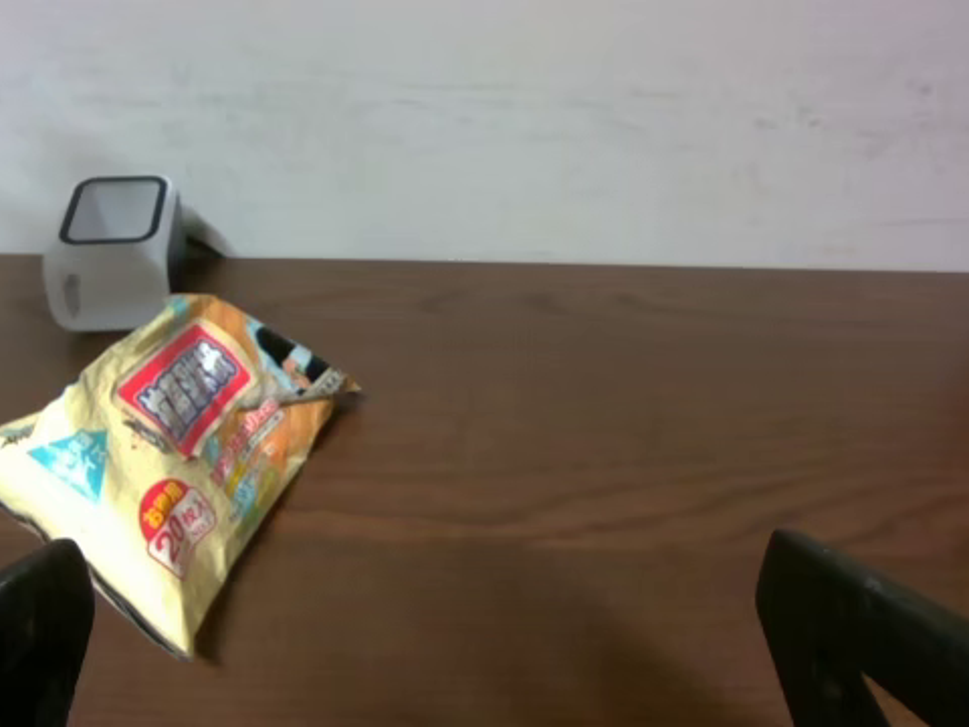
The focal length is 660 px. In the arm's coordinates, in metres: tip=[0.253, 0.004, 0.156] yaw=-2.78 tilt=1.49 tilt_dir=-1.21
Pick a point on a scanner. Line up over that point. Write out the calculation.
Scanner: pixel (114, 251)
Going straight down, the gripper lands: below the image
Error right in the image ≈ -0.213 m
Error up in the image ≈ 0.372 m
Image right, in the arm's axes = (cos(yaw), sin(yaw)) = (cos(-2.78), sin(-2.78)) = (-0.935, -0.354)
Image up, in the arm's axes = (-sin(yaw), cos(yaw)) = (0.354, -0.935)
Move = error right × image right + error up × image up = -0.213 × (-0.935, -0.354) + 0.372 × (0.354, -0.935) = (0.331, -0.272) m
Goal = tip + move = (0.253, 0.004) + (0.331, -0.272) = (0.584, -0.268) m
Distance to move = √(0.331² + (-0.272)²) = 0.428 m
Lined up before moving (within 0.02 m)? 0.428 ≥ 0.02, so no
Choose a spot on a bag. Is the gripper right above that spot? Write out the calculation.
Bag: pixel (168, 455)
Going straight down, the gripper lands: below the image
Error right in the image ≈ -0.110 m
Error up in the image ≈ 0.167 m
Image right, in the arm's axes = (cos(yaw), sin(yaw)) = (cos(-2.78), sin(-2.78)) = (-0.935, -0.354)
Image up, in the arm's axes = (-sin(yaw), cos(yaw)) = (0.354, -0.935)
Move = error right × image right + error up × image up = -0.110 × (-0.935, -0.354) + 0.167 × (0.354, -0.935) = (0.162, -0.117) m
Goal = tip + move = (0.253, 0.004) + (0.162, -0.117) = (0.415, -0.113) m
Distance to move = √(0.162² + (-0.117)²) = 0.200 m
Lined up (within 0.02 m)? 0.200 ≥ 0.02, so no
